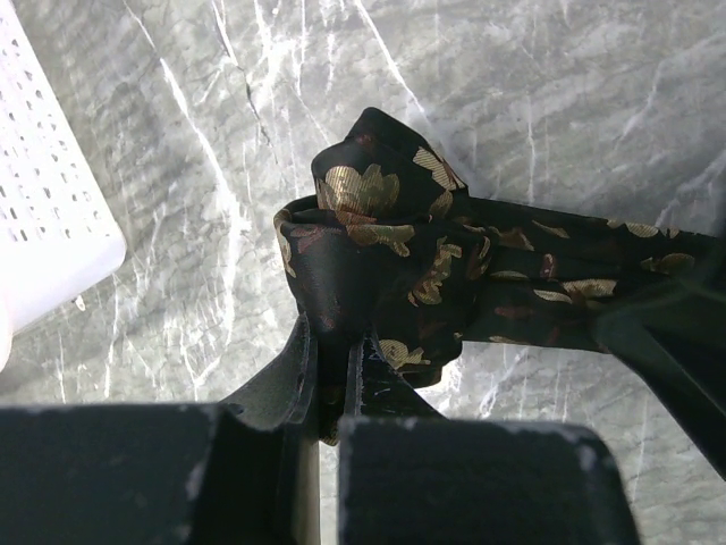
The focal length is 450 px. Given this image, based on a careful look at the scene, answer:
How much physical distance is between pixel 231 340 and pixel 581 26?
233mm

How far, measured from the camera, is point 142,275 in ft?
0.91

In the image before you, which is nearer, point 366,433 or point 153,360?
point 366,433

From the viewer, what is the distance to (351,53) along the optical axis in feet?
0.68

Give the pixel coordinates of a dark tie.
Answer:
(386, 243)

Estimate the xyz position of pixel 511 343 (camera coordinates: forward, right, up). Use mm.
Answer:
(205, 69, -31)

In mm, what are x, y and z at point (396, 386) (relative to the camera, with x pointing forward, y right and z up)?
(88, 7, -22)

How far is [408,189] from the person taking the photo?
5.74 inches

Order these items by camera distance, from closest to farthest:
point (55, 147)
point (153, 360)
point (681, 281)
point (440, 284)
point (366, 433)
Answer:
point (366, 433), point (681, 281), point (440, 284), point (55, 147), point (153, 360)

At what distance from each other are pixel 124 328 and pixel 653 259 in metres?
0.30

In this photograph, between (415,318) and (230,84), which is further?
(230,84)

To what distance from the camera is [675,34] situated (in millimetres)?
165

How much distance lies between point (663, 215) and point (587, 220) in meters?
0.03

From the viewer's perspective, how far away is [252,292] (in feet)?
0.83

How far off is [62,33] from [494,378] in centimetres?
31.1

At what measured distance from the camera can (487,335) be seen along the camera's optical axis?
205 mm

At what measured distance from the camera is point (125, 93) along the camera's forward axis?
253 mm

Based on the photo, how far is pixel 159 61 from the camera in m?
0.24
